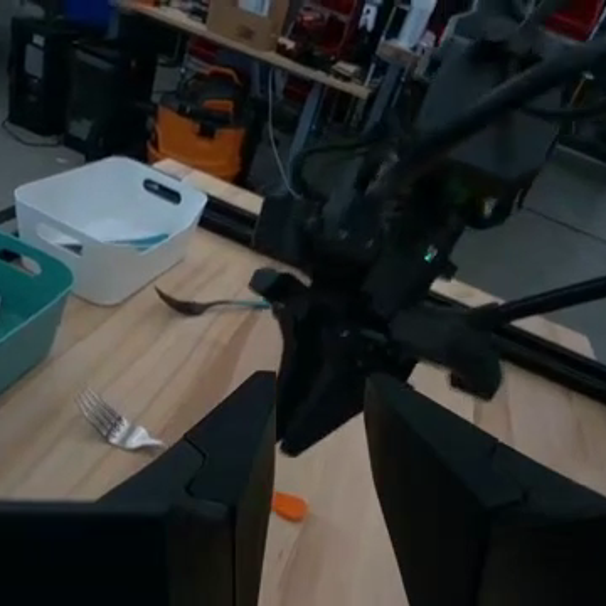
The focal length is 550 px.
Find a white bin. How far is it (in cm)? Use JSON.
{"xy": [110, 216], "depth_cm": 69.9}
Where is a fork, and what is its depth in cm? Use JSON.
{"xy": [125, 435], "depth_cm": 44.2}
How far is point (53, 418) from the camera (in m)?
0.435
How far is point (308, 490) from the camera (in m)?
0.454
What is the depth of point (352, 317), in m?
0.300
